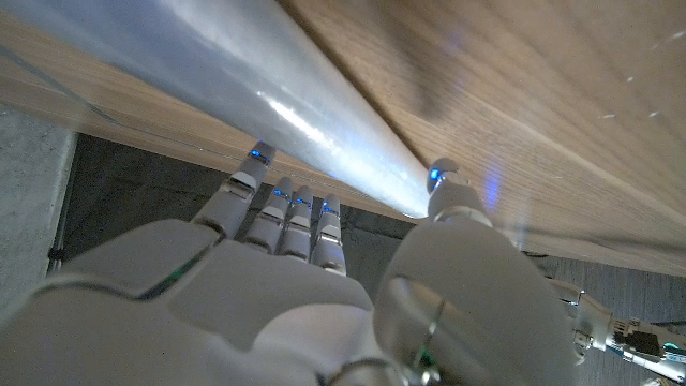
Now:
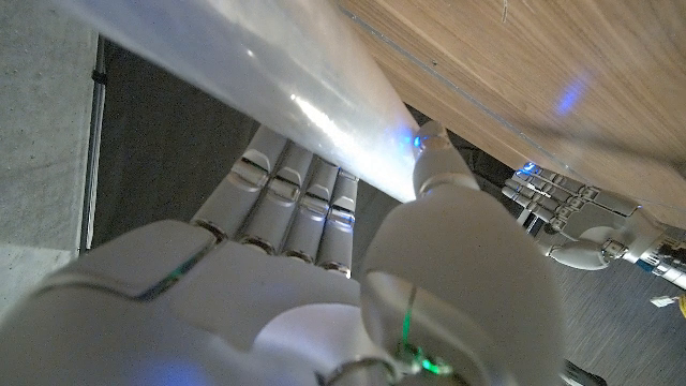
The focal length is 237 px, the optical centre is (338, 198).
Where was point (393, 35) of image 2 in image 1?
[328, 182]
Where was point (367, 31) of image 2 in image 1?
[306, 180]
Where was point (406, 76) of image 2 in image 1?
[351, 198]
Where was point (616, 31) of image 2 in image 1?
[477, 187]
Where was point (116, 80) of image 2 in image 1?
[74, 253]
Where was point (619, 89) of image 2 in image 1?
[505, 207]
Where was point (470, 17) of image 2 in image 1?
hidden
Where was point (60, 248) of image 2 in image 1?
out of view
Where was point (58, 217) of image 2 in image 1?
out of view
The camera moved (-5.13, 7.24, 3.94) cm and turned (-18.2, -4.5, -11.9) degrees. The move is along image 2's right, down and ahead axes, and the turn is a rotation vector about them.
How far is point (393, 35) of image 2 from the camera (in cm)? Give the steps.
In image 1: (328, 182)
Lens distortion: small, but non-square pixels can throw off triangulation
Estimated depth ≈ 37.2 cm
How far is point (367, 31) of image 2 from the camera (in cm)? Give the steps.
In image 1: (306, 180)
Lens distortion: small, but non-square pixels can throw off triangulation
Estimated depth ≈ 39.7 cm
